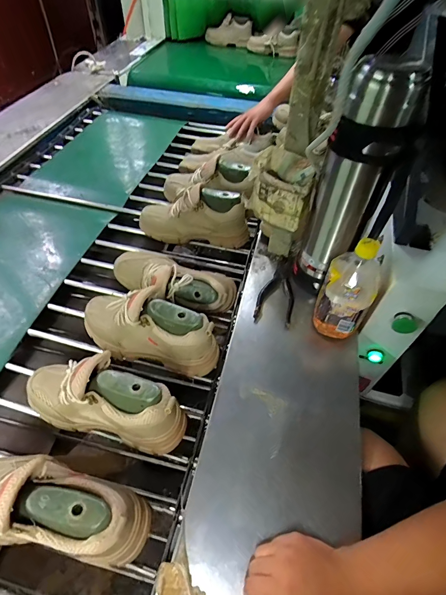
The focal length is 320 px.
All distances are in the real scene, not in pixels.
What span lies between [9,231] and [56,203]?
0.158 meters

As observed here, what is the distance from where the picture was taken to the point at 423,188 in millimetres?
689

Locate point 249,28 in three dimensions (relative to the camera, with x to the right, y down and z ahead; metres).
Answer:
(0.173, -1.739, 2.088)

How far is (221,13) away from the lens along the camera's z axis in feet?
6.896

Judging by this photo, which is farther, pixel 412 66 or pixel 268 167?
pixel 268 167

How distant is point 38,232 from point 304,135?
0.729 metres

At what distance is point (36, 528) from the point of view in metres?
0.376

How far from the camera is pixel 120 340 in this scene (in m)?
0.604

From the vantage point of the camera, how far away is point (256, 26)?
2.060m

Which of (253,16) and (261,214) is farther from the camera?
(253,16)

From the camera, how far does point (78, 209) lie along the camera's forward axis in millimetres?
958

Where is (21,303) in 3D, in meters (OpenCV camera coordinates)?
(-0.446, 0.014, 0.715)

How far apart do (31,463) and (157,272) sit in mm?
371

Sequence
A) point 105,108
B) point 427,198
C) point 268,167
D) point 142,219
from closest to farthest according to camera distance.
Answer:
point 268,167 < point 427,198 < point 142,219 < point 105,108

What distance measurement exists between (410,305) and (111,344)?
1.788 feet

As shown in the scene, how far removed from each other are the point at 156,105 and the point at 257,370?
1.406 meters

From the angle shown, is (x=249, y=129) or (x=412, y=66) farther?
(x=249, y=129)

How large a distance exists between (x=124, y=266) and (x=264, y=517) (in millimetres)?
540

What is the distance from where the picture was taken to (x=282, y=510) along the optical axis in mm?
451

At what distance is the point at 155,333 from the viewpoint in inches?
22.06

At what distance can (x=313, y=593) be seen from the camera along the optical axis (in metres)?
0.359

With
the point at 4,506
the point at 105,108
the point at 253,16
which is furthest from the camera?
the point at 253,16

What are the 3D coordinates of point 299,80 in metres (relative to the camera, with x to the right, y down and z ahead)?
(0.120, -0.341, 0.507)
